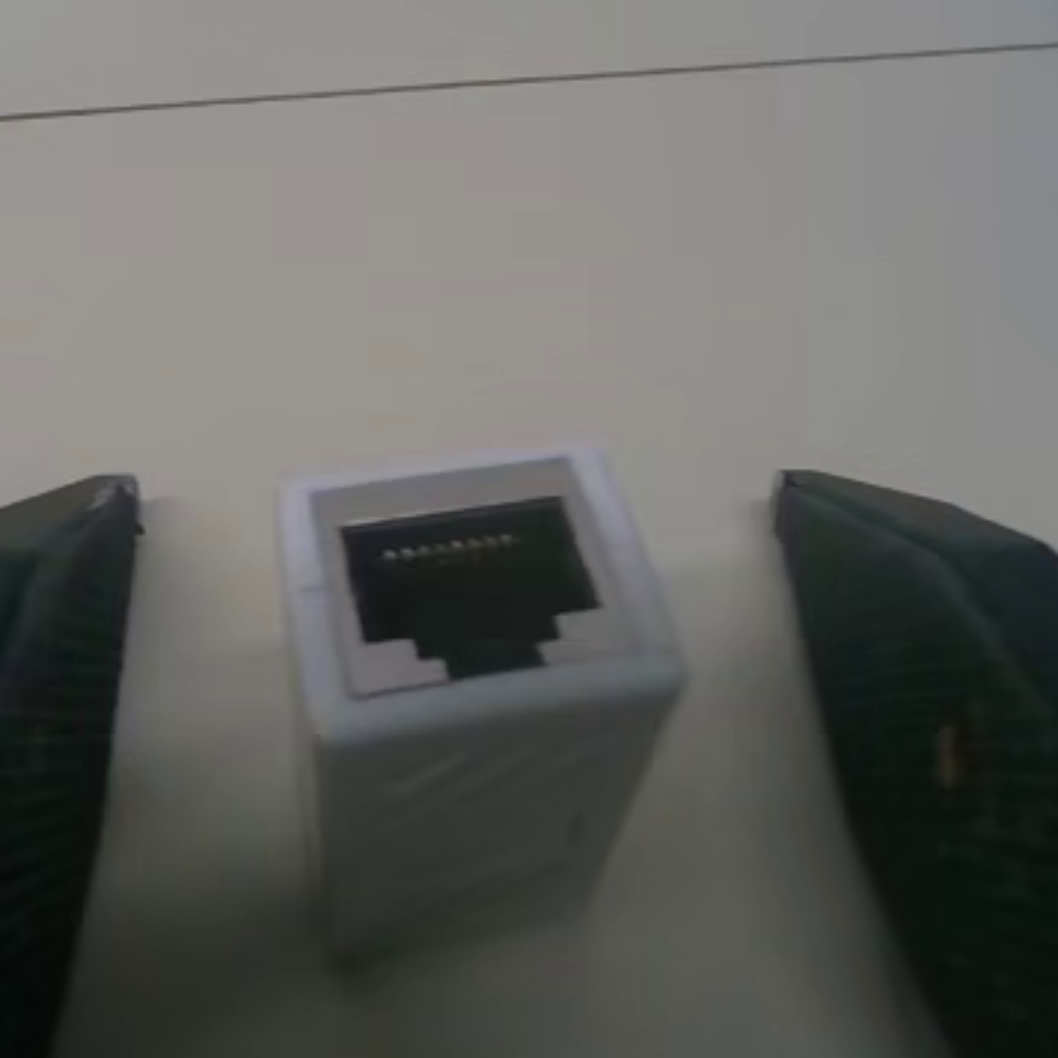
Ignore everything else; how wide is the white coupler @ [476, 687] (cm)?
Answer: about 2.2 centimeters
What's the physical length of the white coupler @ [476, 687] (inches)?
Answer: about 1.3 inches
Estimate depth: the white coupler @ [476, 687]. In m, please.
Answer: about 0.069 meters
